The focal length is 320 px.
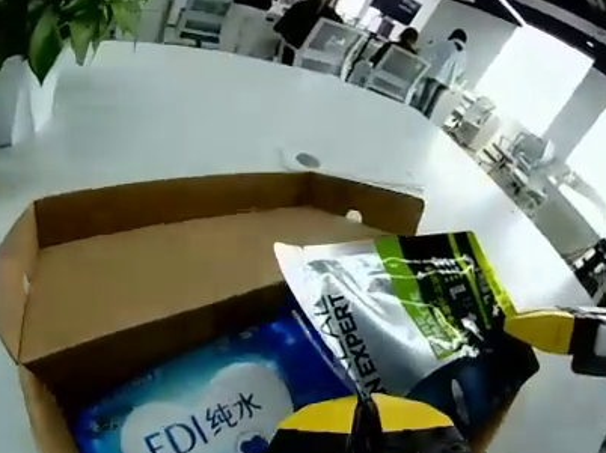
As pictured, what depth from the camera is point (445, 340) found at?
142 mm

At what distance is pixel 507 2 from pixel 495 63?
49.51 inches

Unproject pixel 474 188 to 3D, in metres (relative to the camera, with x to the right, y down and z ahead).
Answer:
(0.429, -0.105, 0.725)

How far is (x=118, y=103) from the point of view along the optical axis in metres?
0.45

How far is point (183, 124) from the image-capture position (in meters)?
0.46

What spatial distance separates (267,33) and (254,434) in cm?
294.5

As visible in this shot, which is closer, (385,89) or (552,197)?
(552,197)

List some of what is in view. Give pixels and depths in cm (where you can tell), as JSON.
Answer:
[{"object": "plant", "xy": [18, 11]}, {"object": "white desk", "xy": [177, 109], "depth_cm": 48.8}, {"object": "box", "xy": [162, 304], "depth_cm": 15.1}]

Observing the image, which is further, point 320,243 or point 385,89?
point 385,89

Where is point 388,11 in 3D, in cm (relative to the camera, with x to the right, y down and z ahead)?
(85.4, -262.2, 310.5)

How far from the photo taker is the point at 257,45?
250.6 cm

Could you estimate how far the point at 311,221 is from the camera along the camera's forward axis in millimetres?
309

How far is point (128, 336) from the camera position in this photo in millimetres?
132

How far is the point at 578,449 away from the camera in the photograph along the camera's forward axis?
0.706 feet

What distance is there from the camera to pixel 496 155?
3937 mm

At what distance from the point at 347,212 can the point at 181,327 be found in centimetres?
21.6

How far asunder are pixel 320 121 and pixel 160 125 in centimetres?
33.7

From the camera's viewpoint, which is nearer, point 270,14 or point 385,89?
point 270,14
